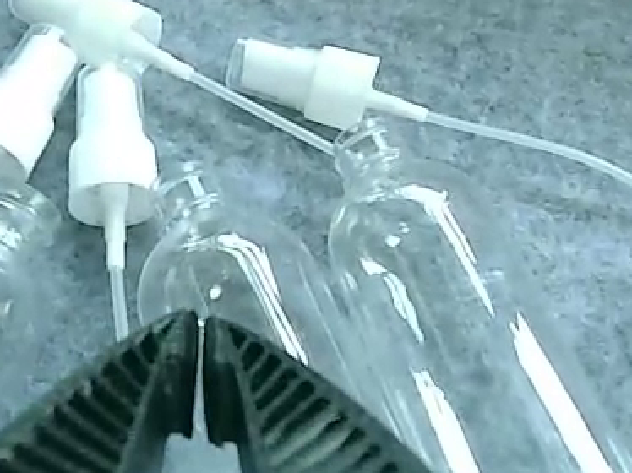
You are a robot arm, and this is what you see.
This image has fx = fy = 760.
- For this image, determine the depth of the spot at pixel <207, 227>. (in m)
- approx. 0.193 meters
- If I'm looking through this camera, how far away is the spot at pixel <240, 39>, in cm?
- approx. 21.4 centimeters
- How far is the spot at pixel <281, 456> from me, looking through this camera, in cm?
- approx. 9.6 centimeters
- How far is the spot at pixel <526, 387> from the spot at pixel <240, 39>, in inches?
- approx. 4.7 inches
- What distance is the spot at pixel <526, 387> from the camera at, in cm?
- approx. 19.9 centimeters
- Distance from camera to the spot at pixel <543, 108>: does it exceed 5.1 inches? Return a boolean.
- true
